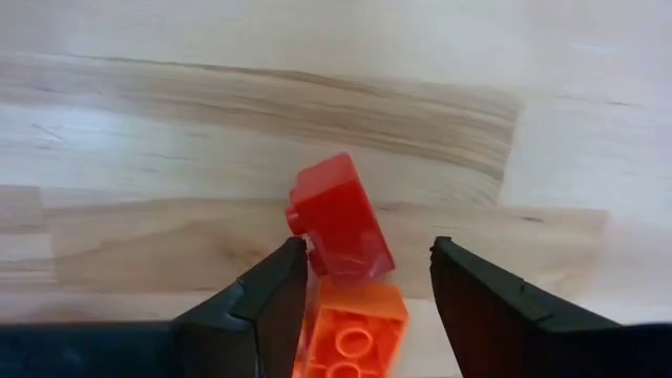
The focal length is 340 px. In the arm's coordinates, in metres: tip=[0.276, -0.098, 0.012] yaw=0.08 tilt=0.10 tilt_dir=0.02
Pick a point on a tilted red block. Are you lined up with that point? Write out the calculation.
Tilted red block: at (338, 227)
Going straight down, the gripper lands at: (370, 251)
Error right in the picture: about -0.010 m
Error up in the picture: about 0.009 m
Picture right, in the arm's axes = (cos(yaw), sin(yaw)) = (cos(0.08), sin(0.08)) = (0.997, 0.080)
Picture up, in the arm's axes = (-sin(yaw), cos(yaw)) = (-0.080, 0.997)
Move = error right * picture right + error up * picture up = -0.010 * (0.997, 0.080) + 0.009 * (-0.080, 0.997) = (-0.011, 0.008) m
New position = tip + move = (0.276, -0.098) + (-0.011, 0.008) = (0.265, -0.090) m
Distance to move = sqrt((-0.011)^2 + 0.008^2) = 0.014 m
Lined up (within 0.02 m)? 0.014 < 0.02, so yes
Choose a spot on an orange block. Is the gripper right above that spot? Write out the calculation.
Orange block: at (355, 328)
Going straight down, the gripper lands at: (370, 251)
Error right in the picture: about -0.004 m
Error up in the picture: about -0.029 m
Picture right, in the arm's axes = (cos(yaw), sin(yaw)) = (cos(0.08), sin(0.08)) = (0.997, 0.080)
Picture up, in the arm's axes = (-sin(yaw), cos(yaw)) = (-0.080, 0.997)
Move = error right * picture right + error up * picture up = -0.004 * (0.997, 0.080) + (-0.029) * (-0.080, 0.997) = (-0.002, -0.029) m
New position = tip + move = (0.276, -0.098) + (-0.002, -0.029) = (0.274, -0.127) m
Distance to move = sqrt((-0.002)^2 + (-0.029)^2) = 0.029 m
Lined up (within 0.02 m)? 0.029 >= 0.02, so no
